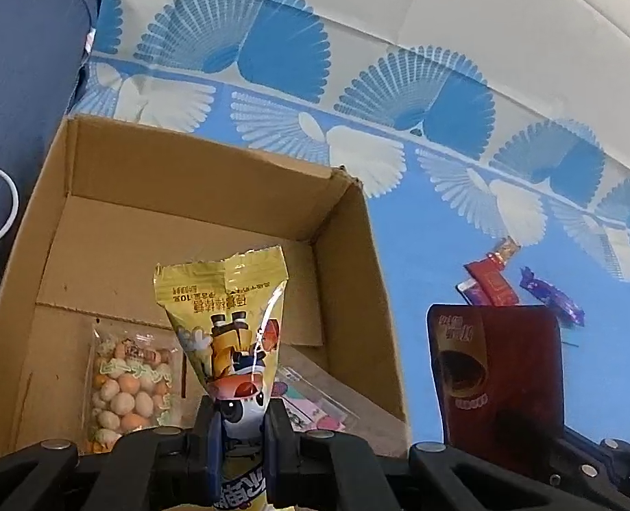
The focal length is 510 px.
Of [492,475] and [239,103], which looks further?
[239,103]

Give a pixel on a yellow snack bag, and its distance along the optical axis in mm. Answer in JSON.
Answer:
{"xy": [228, 321], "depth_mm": 137}

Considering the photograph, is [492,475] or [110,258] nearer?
[492,475]

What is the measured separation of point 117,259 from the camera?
0.44 meters

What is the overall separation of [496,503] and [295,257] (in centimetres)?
45.0

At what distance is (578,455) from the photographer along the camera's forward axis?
16.1cm

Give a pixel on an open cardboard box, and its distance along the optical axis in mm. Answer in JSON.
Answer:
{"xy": [355, 266], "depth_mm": 452}

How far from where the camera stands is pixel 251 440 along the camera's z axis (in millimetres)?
130

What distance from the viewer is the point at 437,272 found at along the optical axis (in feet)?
2.10

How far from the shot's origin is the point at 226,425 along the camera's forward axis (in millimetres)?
128

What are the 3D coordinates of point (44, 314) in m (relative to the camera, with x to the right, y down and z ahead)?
(-0.221, 0.047, 0.374)

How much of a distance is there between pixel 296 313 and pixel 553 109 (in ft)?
1.98

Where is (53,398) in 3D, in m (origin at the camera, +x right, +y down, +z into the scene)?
(-0.195, 0.107, 0.338)

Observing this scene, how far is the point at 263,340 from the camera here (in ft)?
0.45

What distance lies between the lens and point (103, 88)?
610mm

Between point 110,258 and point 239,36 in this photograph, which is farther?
point 239,36

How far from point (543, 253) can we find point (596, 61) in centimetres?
34.3

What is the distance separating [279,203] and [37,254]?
23.3 centimetres

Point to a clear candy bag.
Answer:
(314, 396)

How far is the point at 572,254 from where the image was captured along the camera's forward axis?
805 mm
